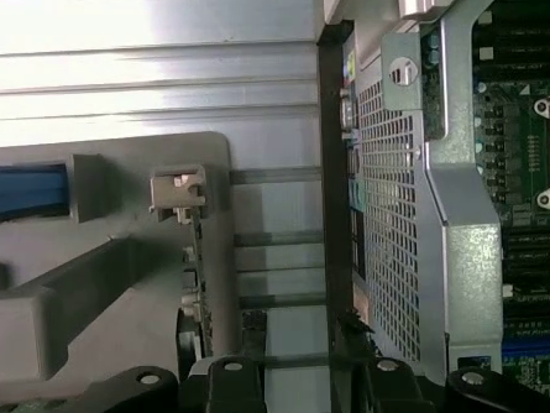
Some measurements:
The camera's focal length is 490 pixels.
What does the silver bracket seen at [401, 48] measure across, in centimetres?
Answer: ~1.2 cm
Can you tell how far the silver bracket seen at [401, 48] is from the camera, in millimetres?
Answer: ~152 mm
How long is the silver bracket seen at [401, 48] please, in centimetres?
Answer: ~2.4 cm
